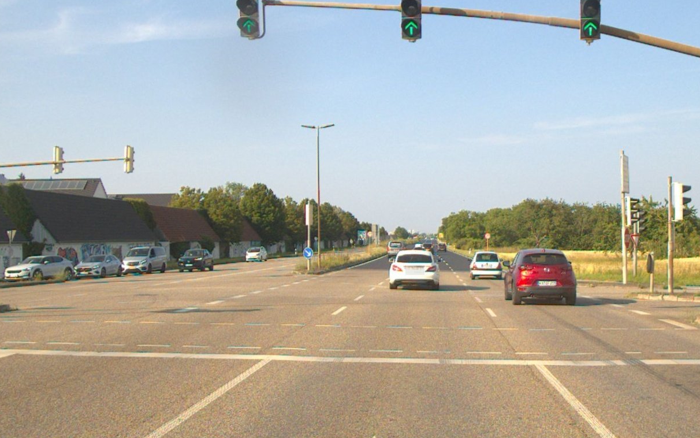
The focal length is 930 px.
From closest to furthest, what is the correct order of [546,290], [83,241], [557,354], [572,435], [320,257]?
[572,435] < [557,354] < [546,290] < [320,257] < [83,241]

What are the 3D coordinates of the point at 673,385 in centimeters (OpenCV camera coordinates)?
(381, 187, 1073)

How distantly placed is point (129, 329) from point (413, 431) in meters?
11.0

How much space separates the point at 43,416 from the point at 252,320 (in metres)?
11.8

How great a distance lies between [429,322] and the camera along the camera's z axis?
2052cm

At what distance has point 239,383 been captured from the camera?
35.8ft

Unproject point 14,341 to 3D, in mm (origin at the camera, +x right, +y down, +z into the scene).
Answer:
(-5489, 1917, 15613)

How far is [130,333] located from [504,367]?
7708mm

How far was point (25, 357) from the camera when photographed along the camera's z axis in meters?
13.4

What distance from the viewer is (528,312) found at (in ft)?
78.7

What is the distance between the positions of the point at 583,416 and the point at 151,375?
5407 mm

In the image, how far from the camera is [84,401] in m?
9.62

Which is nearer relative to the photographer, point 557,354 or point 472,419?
point 472,419

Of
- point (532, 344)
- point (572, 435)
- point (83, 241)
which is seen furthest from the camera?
point (83, 241)

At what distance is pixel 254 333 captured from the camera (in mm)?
17438

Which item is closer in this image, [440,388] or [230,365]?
[440,388]

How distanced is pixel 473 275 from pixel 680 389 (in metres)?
37.2

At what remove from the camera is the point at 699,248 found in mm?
71764

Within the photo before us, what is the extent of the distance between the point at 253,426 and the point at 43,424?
185cm

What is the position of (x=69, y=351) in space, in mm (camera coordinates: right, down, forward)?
(-4190, 1890, 14202)

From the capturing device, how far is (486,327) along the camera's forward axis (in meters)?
19.3

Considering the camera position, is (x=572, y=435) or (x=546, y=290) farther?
(x=546, y=290)

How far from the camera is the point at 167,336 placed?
1663cm
